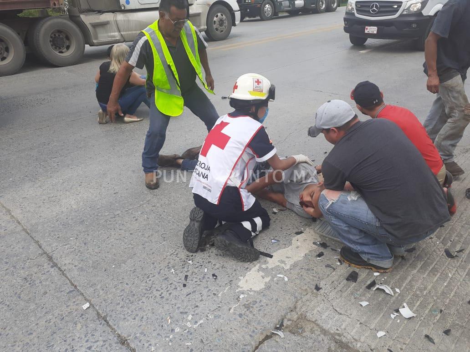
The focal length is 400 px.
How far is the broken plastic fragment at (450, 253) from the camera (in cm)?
301.2
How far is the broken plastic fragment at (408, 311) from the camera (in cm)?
250.0
